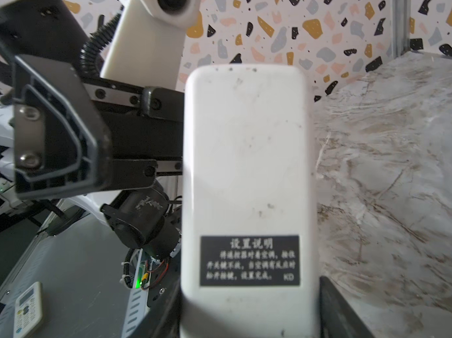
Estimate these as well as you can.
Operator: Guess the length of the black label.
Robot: 3.6 cm.
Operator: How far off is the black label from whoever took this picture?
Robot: 8.0 cm.
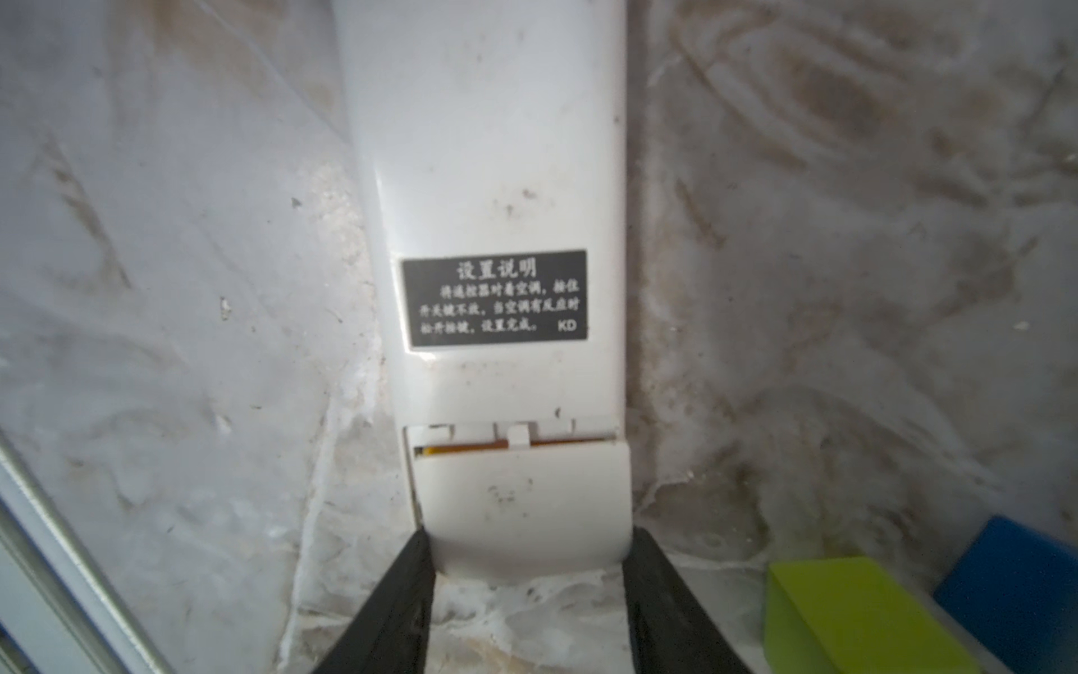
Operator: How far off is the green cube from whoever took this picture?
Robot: 9.2 cm.
